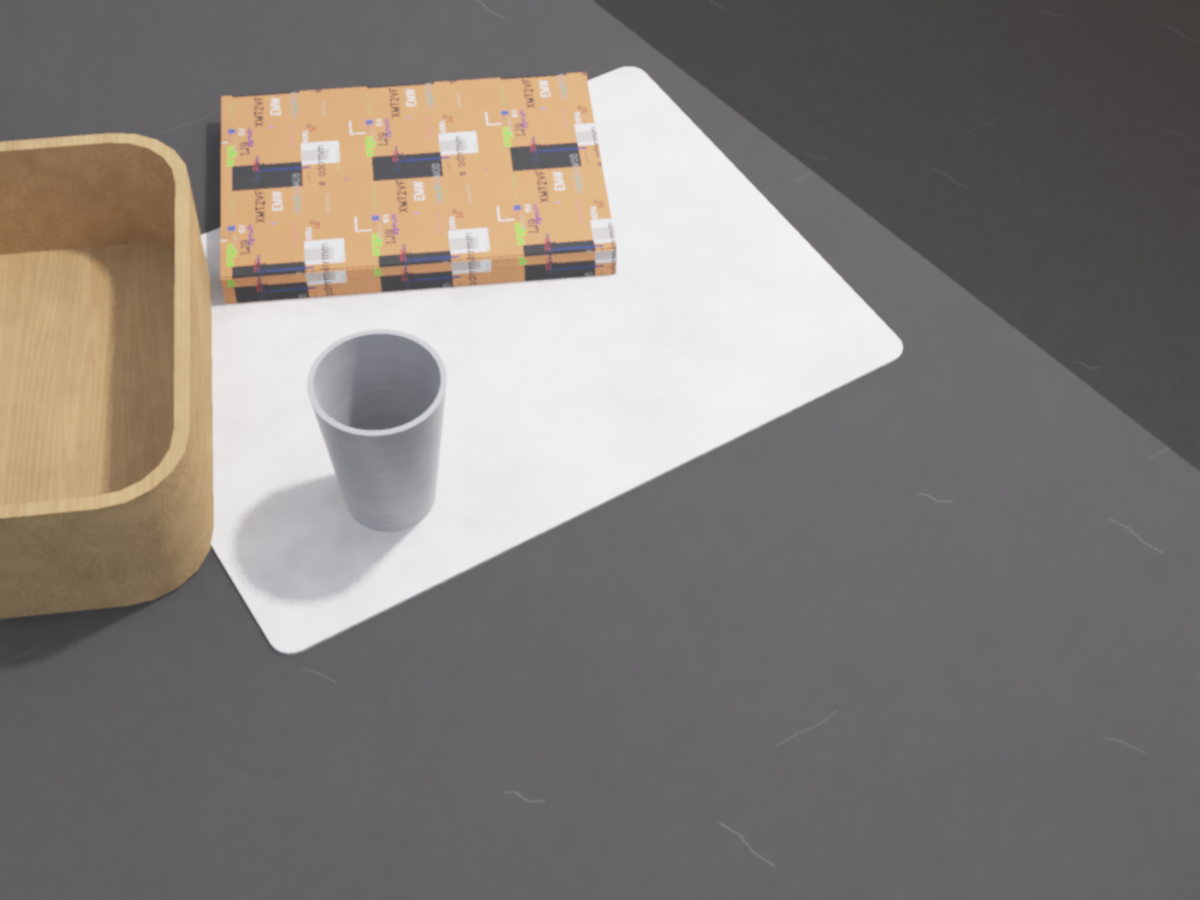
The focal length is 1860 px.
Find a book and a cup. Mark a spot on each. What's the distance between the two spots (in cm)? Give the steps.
Book: pixel (411, 188), depth ≈ 110.7 cm
Cup: pixel (378, 399), depth ≈ 97.1 cm
Offset in the image plane ≈ 12.9 cm
Depth offset = 110.7 - 97.1 = 13.6 cm
Straight-line distance = sqrt(offset in the image plane^2 + depth offset^2) = sqrt(12.9^2 + 13.6^2) = 18.7 cm
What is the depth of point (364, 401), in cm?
96.9
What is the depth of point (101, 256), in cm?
109.4
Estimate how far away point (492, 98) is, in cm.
115.8
